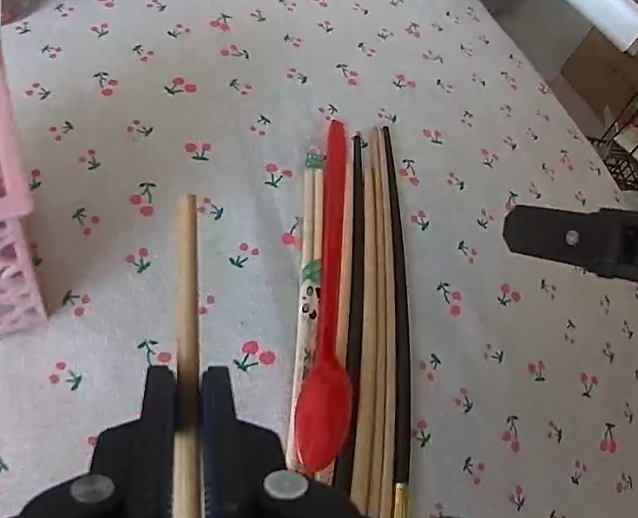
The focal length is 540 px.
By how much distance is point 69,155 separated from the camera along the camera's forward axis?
0.761ft

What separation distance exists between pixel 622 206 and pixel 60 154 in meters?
0.383

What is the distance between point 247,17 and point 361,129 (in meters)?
0.106

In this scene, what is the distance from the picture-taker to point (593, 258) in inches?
5.97

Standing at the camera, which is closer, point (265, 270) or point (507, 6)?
point (265, 270)

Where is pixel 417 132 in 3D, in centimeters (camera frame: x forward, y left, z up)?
(32.1, -6.3, 7.6)

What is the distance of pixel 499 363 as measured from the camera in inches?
10.33

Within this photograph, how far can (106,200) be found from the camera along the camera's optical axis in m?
0.229

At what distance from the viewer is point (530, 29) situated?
3.594 feet

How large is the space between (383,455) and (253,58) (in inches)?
9.03

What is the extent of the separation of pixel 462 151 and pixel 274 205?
138 millimetres

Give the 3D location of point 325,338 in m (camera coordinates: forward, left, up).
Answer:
(0.228, -0.003, -0.034)

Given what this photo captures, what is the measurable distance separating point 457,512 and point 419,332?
0.087 meters

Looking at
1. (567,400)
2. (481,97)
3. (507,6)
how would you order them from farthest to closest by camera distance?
(507,6) → (481,97) → (567,400)

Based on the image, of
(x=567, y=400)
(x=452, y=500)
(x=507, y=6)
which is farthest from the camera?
(x=507, y=6)

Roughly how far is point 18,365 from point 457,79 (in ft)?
1.089

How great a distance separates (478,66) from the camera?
1.252 feet

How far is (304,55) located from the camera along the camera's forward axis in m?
0.319

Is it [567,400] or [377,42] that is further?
[377,42]

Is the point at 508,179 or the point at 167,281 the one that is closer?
the point at 167,281

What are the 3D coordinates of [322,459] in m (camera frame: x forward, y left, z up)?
(0.201, -0.004, -0.079)

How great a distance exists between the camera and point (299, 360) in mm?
221

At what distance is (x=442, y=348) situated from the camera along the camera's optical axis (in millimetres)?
255
